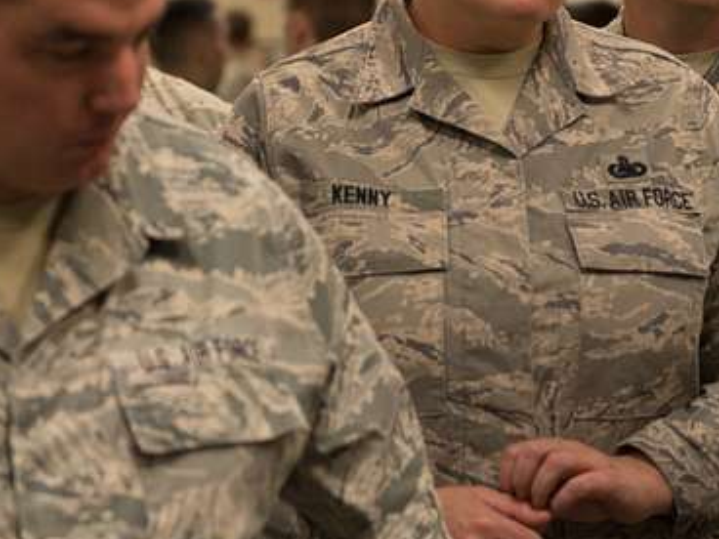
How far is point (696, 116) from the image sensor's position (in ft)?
8.99

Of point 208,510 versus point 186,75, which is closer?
point 208,510

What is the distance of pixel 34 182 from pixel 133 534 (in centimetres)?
26

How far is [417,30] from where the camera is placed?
276cm

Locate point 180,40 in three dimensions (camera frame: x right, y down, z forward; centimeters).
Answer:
(-47, -60, 652)

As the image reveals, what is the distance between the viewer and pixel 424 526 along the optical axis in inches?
79.4

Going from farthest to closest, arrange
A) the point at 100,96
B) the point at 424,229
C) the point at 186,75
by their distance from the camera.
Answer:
1. the point at 186,75
2. the point at 424,229
3. the point at 100,96

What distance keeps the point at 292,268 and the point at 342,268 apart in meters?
0.67

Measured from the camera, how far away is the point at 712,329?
108 inches

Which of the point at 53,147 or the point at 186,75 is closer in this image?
the point at 53,147

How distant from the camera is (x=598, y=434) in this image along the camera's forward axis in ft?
8.73

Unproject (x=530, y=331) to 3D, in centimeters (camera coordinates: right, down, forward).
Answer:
(18, 6, 263)

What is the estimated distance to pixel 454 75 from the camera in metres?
2.71

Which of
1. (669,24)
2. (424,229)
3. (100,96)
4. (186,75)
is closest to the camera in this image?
(100,96)

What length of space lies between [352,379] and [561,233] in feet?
2.37

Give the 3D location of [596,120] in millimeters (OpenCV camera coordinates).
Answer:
(255, -161, 2699)

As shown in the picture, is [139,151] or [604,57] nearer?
[139,151]

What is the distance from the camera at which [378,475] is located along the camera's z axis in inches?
77.8

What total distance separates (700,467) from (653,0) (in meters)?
0.96

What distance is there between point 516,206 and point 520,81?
168 mm

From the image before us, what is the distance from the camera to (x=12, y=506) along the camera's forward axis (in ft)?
5.83

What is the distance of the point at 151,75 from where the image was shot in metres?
2.87

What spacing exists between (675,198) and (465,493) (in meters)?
0.42
